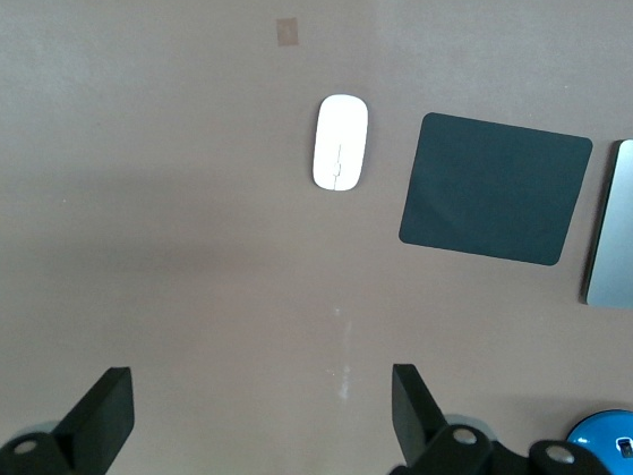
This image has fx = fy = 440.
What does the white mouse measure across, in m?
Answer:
Approximately 0.058 metres.
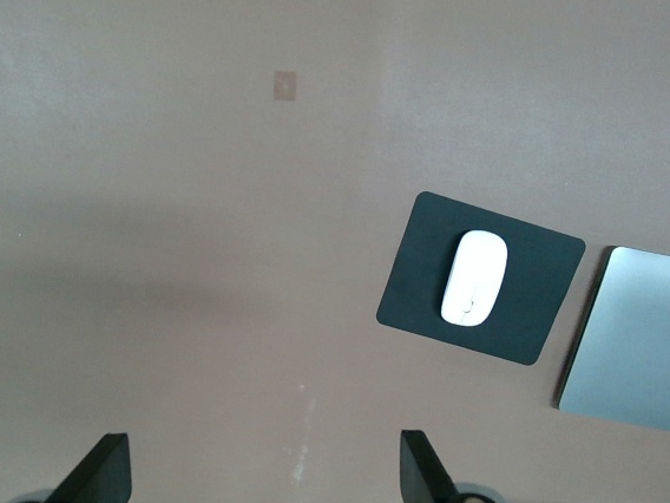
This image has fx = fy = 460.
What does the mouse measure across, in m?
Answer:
Approximately 0.061 metres.
